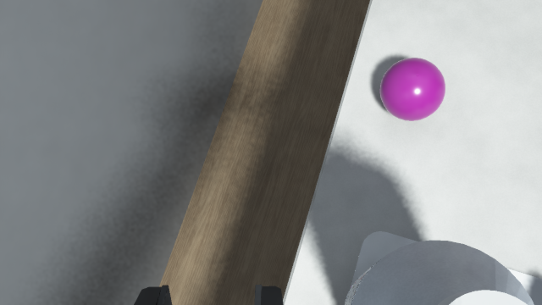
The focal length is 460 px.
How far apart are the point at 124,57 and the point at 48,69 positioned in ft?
0.459

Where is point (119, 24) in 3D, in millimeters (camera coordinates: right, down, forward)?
(-195, -164, 587)

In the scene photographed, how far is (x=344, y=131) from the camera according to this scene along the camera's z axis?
13.01 inches

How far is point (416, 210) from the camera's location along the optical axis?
30.7 cm

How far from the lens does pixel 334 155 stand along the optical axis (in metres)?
0.326

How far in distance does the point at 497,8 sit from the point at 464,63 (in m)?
0.054

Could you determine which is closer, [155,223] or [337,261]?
[337,261]

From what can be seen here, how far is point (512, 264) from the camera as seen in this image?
0.289m

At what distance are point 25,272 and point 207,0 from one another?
20.91 inches

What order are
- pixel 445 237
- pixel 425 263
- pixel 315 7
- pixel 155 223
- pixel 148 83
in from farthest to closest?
pixel 315 7
pixel 155 223
pixel 148 83
pixel 445 237
pixel 425 263

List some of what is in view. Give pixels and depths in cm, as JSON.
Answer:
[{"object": "ball", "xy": [412, 89], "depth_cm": 29.0}]

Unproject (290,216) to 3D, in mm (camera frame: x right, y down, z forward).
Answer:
(40, 134, 954)

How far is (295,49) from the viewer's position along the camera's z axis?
1.071 meters

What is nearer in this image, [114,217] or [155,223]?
[114,217]

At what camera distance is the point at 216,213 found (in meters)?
0.976

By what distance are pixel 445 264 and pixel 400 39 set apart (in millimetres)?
229

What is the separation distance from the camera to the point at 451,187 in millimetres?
309

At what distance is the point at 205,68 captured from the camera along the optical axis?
88.8 cm
